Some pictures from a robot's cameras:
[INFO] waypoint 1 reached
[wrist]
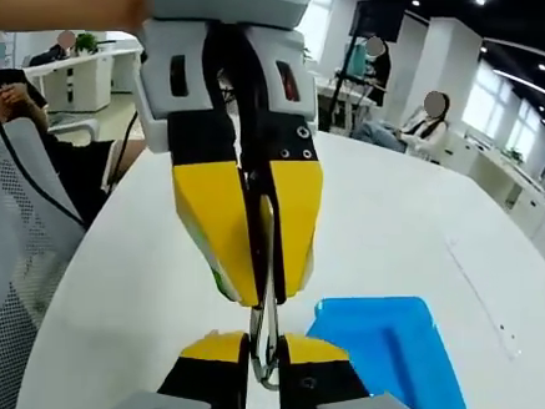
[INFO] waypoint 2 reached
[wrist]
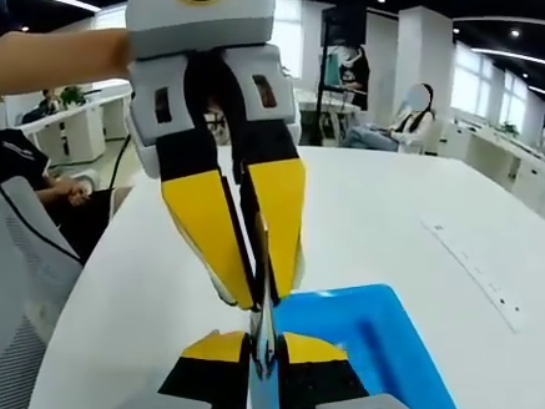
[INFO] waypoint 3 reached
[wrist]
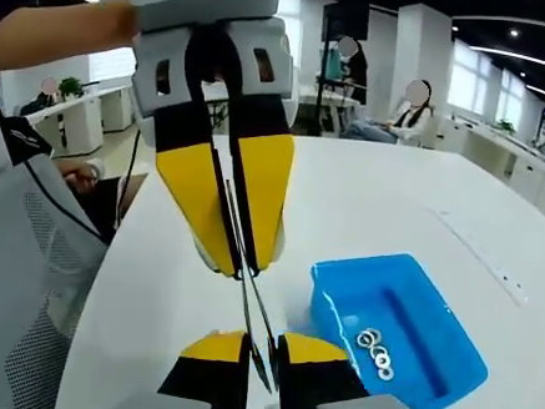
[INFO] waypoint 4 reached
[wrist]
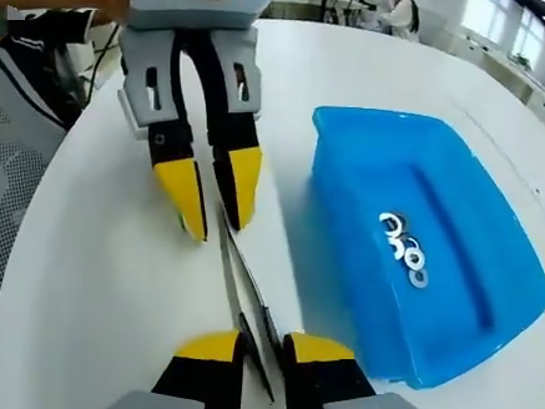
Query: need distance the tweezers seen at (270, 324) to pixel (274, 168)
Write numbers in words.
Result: twelve centimetres
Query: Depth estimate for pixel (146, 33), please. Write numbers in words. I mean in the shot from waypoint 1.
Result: nine centimetres
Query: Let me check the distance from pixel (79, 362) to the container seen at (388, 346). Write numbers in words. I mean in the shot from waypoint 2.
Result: thirty-one centimetres
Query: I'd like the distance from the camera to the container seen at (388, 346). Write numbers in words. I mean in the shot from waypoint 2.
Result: twenty-one centimetres
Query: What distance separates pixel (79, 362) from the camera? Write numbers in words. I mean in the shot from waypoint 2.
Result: seventeen centimetres
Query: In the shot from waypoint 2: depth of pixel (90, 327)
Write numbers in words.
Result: twenty-one centimetres
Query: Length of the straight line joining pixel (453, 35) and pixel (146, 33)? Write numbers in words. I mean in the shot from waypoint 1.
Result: four hundred fifty-nine centimetres
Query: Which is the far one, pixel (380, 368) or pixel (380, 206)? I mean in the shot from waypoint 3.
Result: pixel (380, 206)
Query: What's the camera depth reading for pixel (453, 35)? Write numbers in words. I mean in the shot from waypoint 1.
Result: two hundred sixty-eight centimetres
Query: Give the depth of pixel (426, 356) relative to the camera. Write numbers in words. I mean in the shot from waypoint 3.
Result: twenty centimetres
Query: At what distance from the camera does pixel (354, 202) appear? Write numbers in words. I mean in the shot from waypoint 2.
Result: fifty-one centimetres
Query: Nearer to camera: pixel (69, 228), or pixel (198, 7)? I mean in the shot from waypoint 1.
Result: pixel (198, 7)
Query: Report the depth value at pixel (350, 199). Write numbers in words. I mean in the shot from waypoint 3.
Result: forty-eight centimetres
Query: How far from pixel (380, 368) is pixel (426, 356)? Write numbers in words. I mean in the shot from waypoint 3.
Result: six centimetres
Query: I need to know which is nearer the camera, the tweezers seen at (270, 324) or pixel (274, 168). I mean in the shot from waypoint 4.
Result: the tweezers seen at (270, 324)
